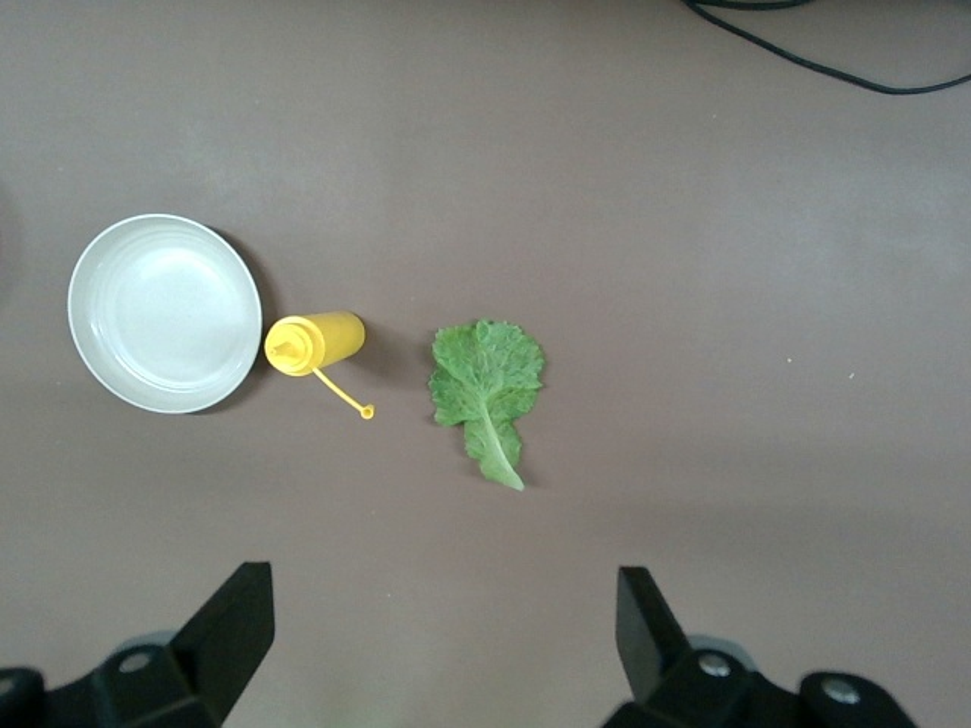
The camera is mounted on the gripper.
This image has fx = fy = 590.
1. Which way must you shift to be aligned with the yellow squeeze bottle: left or right?
left
2. how far is the yellow squeeze bottle in front of gripper along the direction its pointing
Answer in mm. No need to be exact. Write numbers in words.
three hundred eight millimetres
3. Which way, and how far, should the hand shift sideways to be centered on the lettuce leaf, in mm? No need to be exact. Write numbers in words.
nine millimetres right
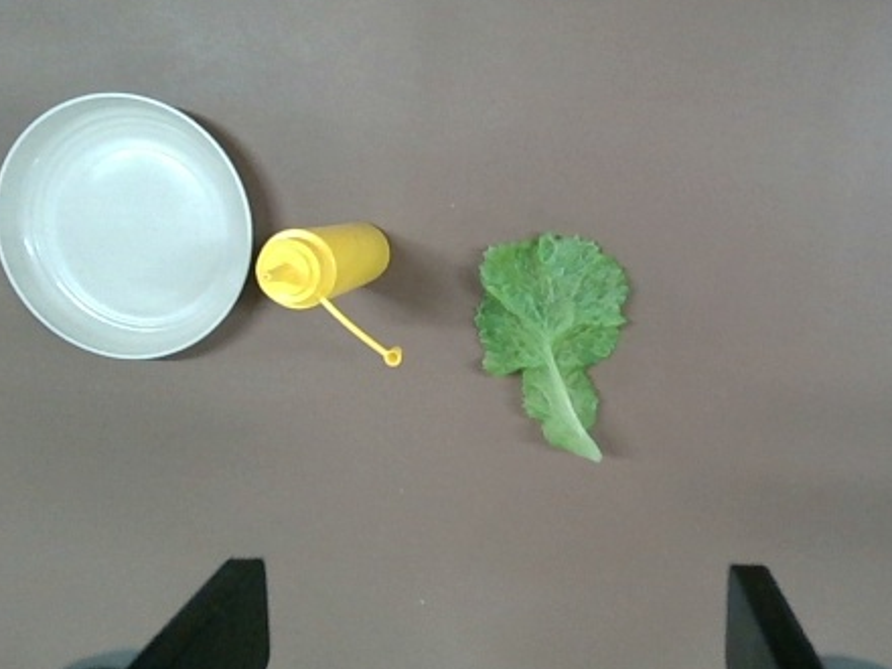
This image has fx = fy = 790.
4. Which way must you shift to be aligned with the yellow squeeze bottle: left or right?
left
5. how far is the yellow squeeze bottle in front of gripper along the direction its pointing
Answer in mm. No need to be exact. Write numbers in words.
three hundred twelve millimetres
6. Which way, and how far, should the hand shift sideways to be centered on the lettuce leaf, in mm? No need to be exact. Write numbers in words.
nine millimetres right
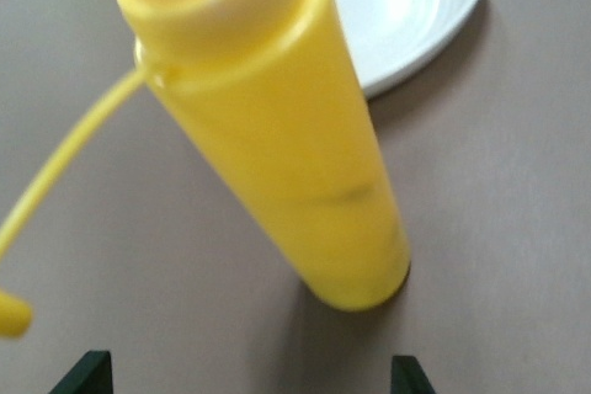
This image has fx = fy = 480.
7. Which way, and how far, should the hand shift sideways to be centered on the yellow squeeze bottle at (228,8), in mm? No need to be exact. Write numbers in words.
one millimetre left
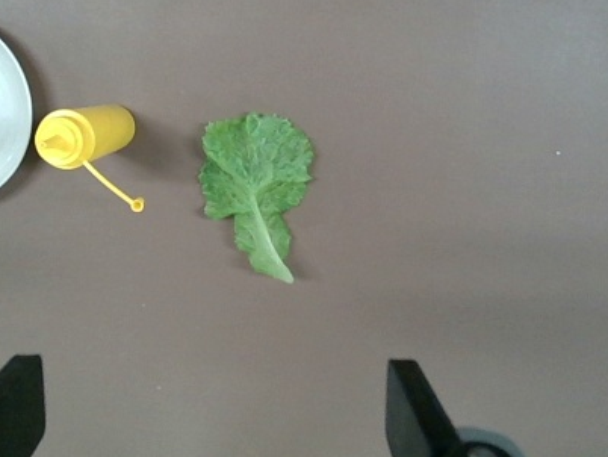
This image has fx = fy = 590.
8. Which way, and how far, should the hand shift sideways to be centered on the yellow squeeze bottle, in mm? No need to be exact. Write numbers in words.
one hundred thirty-five millimetres left
